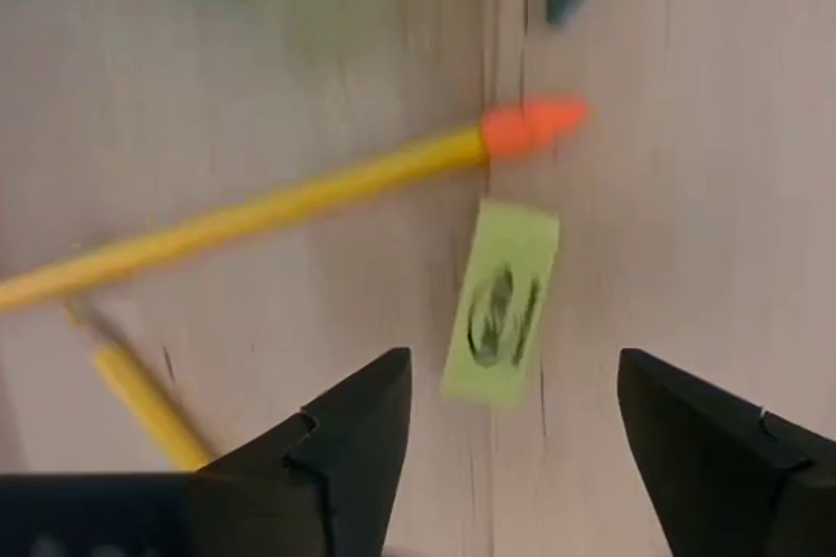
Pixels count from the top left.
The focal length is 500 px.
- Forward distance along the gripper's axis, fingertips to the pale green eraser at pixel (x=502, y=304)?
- about 19 millimetres
